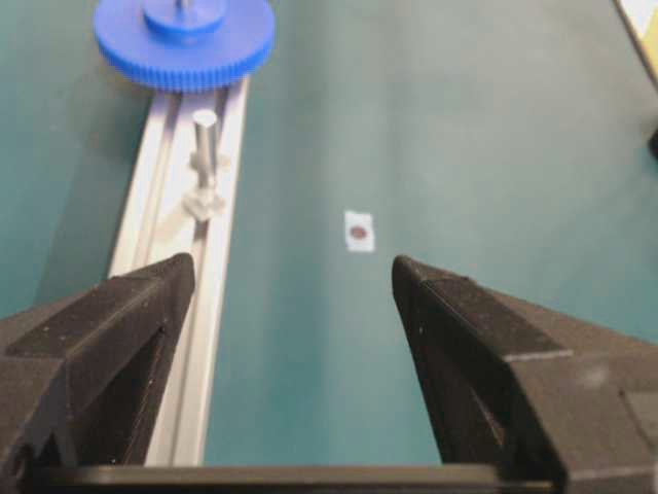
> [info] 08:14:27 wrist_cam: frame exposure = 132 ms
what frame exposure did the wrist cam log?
132 ms
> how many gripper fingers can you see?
there are two gripper fingers in view.
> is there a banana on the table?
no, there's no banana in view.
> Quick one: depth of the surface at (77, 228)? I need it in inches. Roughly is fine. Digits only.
16
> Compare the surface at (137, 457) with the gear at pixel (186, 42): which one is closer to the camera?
surface at (137, 457)
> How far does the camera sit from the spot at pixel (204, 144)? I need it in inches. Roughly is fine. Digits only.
15
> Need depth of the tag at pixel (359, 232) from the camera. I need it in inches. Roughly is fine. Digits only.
17
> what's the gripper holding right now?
it isn't holding anything, the jaws are open and empty.
